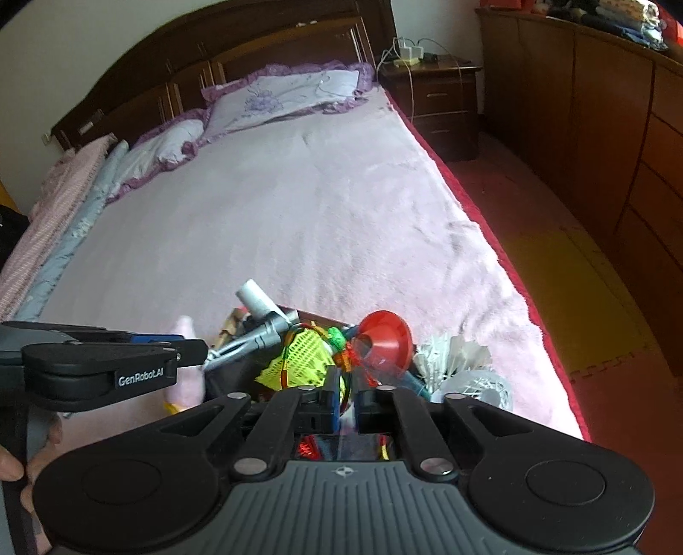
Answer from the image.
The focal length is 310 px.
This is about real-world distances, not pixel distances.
Can you measure the spot at pixel (138, 240) to the spot at pixel (591, 217)? Reply in plain English. Close to 1.583 metres.
Between the spot at pixel (532, 433) and the spot at pixel (112, 79), what's the distance? Reply in plain English. It's about 2.138 metres.
Check whether the distance from the camera to the spot at pixel (532, 433) is below 0.04 metres. Return a boolean. false
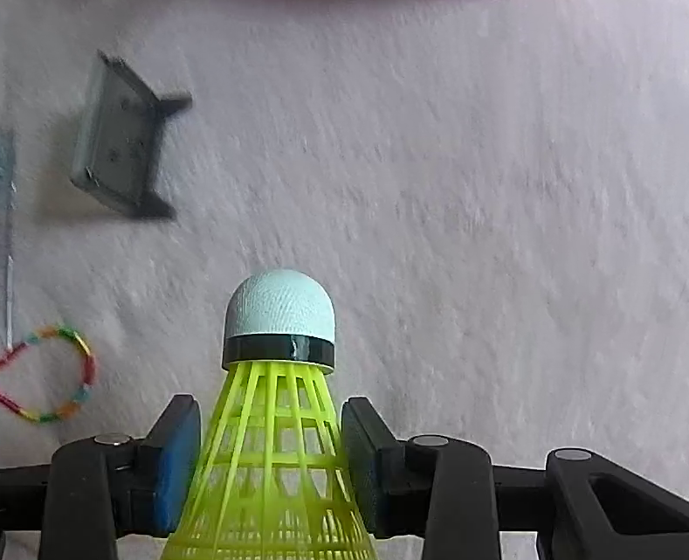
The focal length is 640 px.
Can you measure the spot at pixel (234, 438) to the spot at pixel (179, 80)? Reply in plain English. Close to 0.231 metres.
Between the spot at pixel (342, 304) and the spot at pixel (310, 141), what's the distance? Reply in plain English. It's about 0.075 metres.
Check whether the distance from the camera to the spot at pixel (250, 519) is below 0.16 metres. Return a boolean. true
